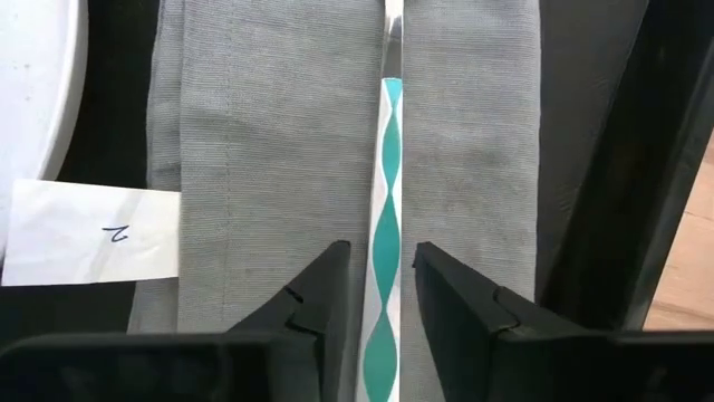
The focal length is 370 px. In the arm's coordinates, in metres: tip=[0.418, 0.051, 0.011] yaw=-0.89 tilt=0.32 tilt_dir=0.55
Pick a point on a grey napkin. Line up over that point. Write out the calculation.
Grey napkin: pixel (273, 145)
Going straight down, the gripper lands at: (388, 258)
Offset right in the picture ≈ -0.036 m
Offset up in the picture ≈ 0.034 m
Picture right, in the arm's axes = (cos(yaw), sin(yaw)) = (cos(-0.89), sin(-0.89)) = (0.629, -0.777)
Picture up, in the arm's axes = (-sin(yaw), cos(yaw)) = (0.777, 0.629)
Move = offset right × picture right + offset up × picture up = -0.036 × (0.629, -0.777) + 0.034 × (0.777, 0.629) = (0.004, 0.049) m
Goal = tip + move = (0.418, 0.051) + (0.004, 0.049) = (0.422, 0.100) m
Length of the move = √(0.004² + 0.049²) = 0.049 m
Already lined up (within 0.02 m)? 0.049 ≥ 0.02, so no
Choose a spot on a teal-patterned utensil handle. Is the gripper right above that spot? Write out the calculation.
Teal-patterned utensil handle: pixel (383, 241)
Going straight down, the gripper lands at: (388, 258)
Offset right in the picture ≈ -0.002 m
Offset up in the picture ≈ 0.005 m
Picture right, in the arm's axes = (cos(yaw), sin(yaw)) = (cos(-0.89), sin(-0.89)) = (0.629, -0.777)
Picture up, in the arm's axes = (-sin(yaw), cos(yaw)) = (0.777, 0.629)
Move = offset right × picture right + offset up × picture up = -0.002 × (0.629, -0.777) + 0.005 × (0.777, 0.629) = (0.003, 0.005) m
Goal = tip + move = (0.418, 0.051) + (0.003, 0.005) = (0.421, 0.056) m
Length of the move = √(0.003² + 0.005²) = 0.006 m
Lined up (within 0.02 m)? 0.006 < 0.02, so yes
